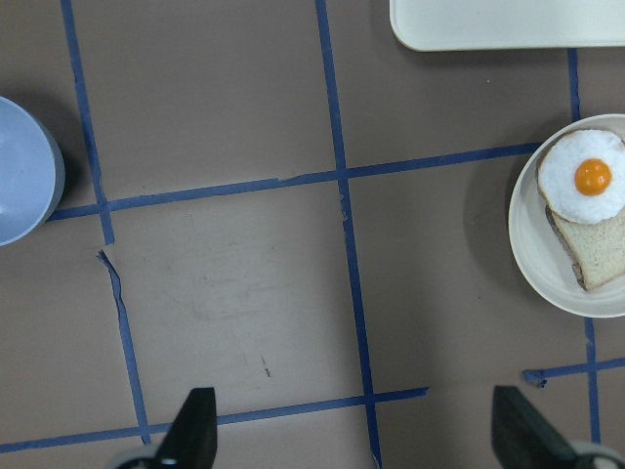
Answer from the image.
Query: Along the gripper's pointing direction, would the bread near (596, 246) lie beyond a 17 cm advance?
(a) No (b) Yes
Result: b
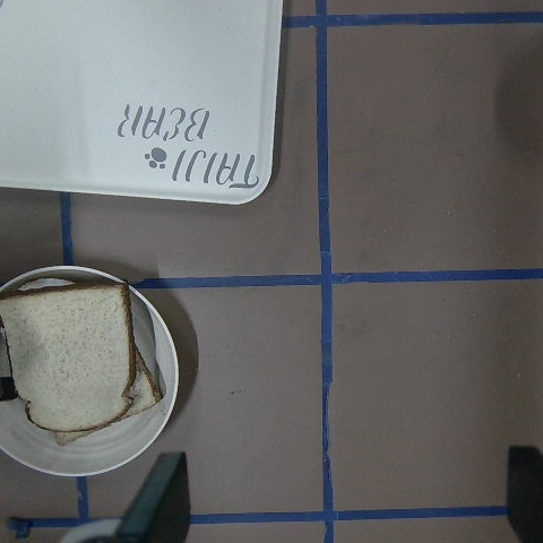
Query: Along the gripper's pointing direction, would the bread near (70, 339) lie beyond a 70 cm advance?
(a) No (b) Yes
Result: a
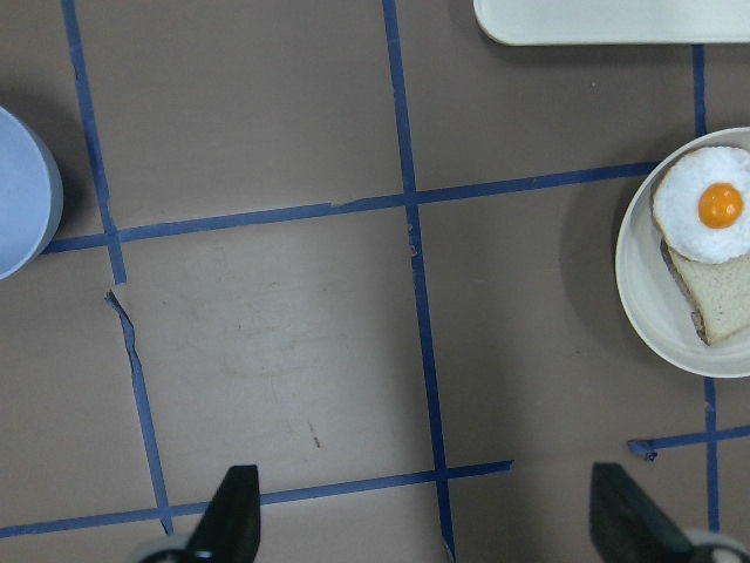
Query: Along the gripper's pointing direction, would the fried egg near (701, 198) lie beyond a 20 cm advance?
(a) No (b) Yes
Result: b
